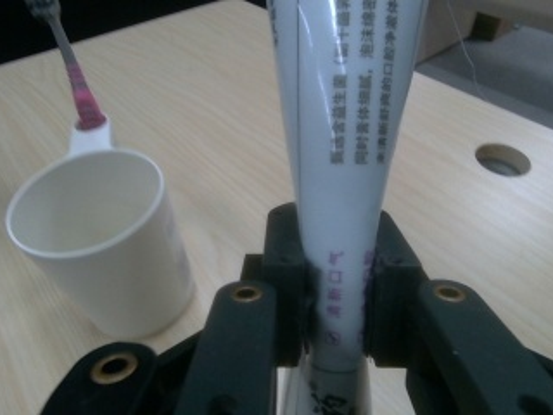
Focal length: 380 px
If this photo were flipped left to right, would the tube appear to the right or left of the white cup?
Left.
From the camera's viewpoint, would 'go left of the white cup' be a good hint for finding the tube?
No.
Which of the white cup or the tube leaves more empty space between itself and the top of the image?
The white cup.
If I tell someone to run a cable straight from the camera to one object, which needs more cable, the tube or the white cup?
The white cup.
